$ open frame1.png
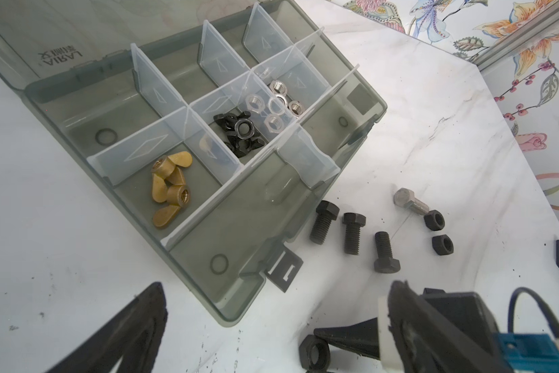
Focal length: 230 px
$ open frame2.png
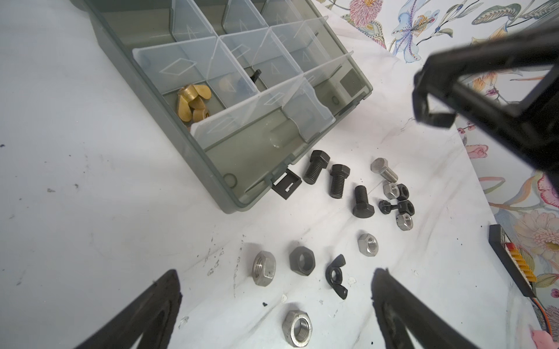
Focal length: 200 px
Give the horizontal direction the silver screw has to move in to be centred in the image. Left.
